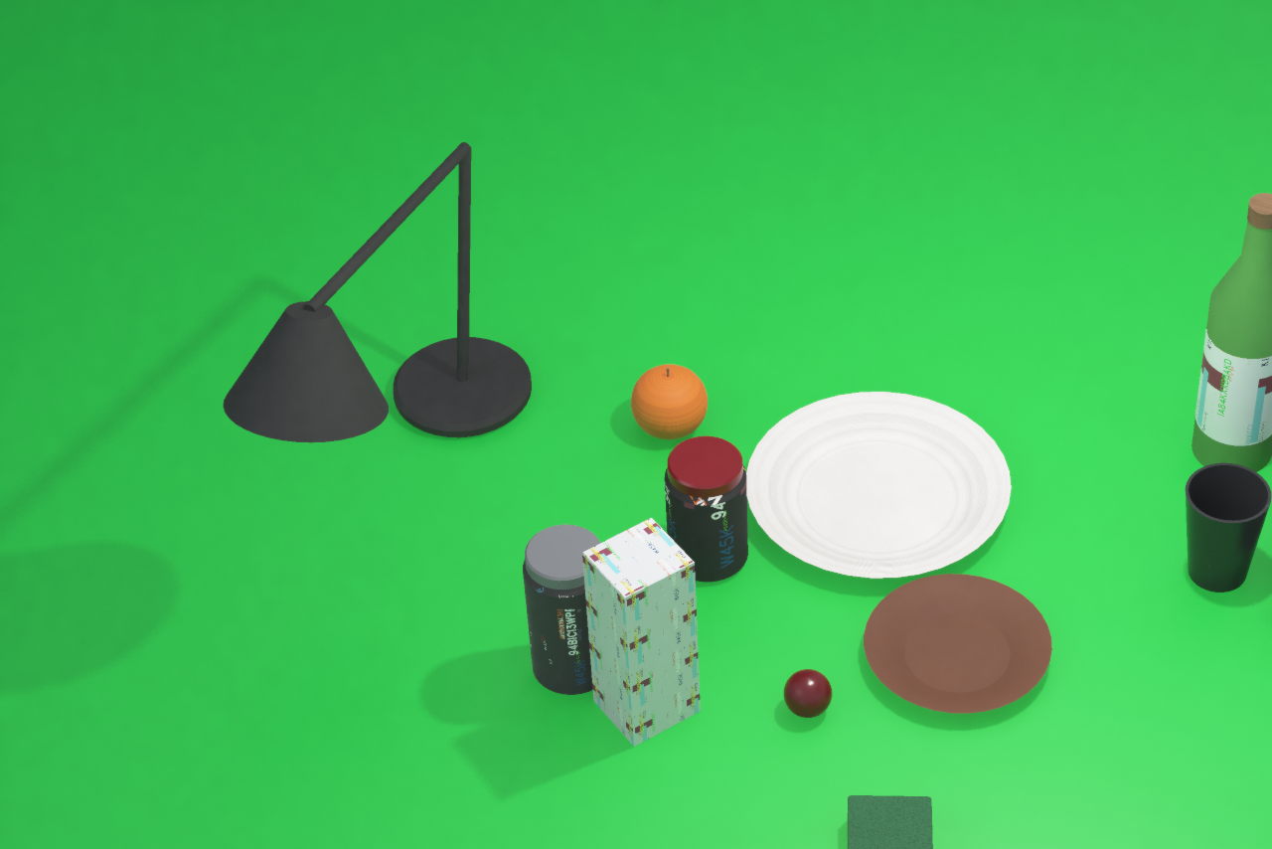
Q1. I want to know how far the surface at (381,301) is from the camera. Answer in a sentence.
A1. In this image, the depth of the surface at (381,301) is roughly 2.96 m.

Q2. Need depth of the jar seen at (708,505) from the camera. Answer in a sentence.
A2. The camera sees the jar seen at (708,505) at a depth of 2.57 m.

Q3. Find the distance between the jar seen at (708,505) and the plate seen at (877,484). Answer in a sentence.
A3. The distance of the jar seen at (708,505) from the plate seen at (877,484) is about 0.23 m.

